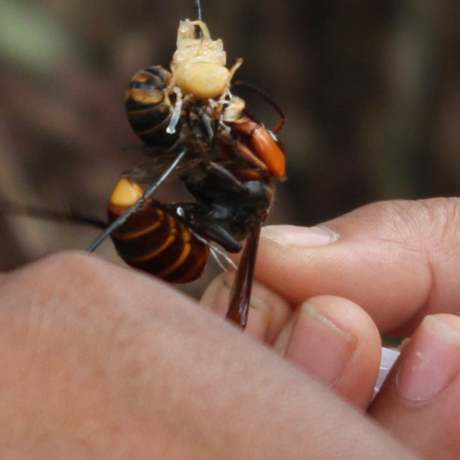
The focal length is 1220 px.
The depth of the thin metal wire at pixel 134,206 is 21 centimeters.
